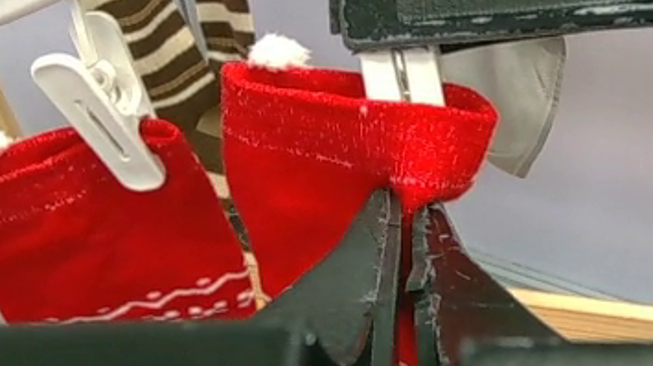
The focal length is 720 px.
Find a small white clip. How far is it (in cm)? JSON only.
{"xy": [96, 91], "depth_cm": 20.0}
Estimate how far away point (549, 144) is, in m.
0.695
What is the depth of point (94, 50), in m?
0.209
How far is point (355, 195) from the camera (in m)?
0.147
